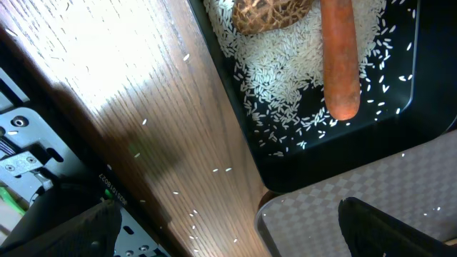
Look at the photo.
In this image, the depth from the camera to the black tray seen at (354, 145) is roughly 24cm.
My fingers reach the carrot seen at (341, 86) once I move 9cm to the right, 2cm up and 11cm forward.
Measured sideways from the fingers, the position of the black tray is 13cm to the right.
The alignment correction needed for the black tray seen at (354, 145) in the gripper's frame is 13cm to the right and 5cm down.
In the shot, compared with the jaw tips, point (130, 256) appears lower.
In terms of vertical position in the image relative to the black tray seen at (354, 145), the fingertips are further down.
